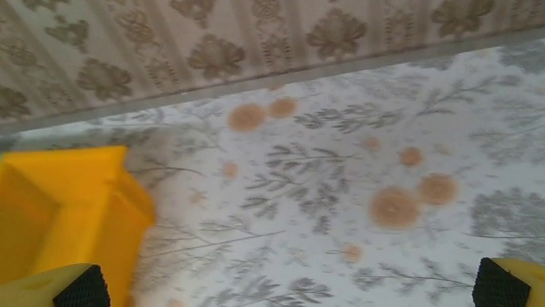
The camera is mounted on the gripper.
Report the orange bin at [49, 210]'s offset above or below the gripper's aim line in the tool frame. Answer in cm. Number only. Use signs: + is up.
-15.8
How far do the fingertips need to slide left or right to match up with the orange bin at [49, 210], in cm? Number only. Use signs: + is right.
-23.1
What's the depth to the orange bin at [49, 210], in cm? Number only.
37.7
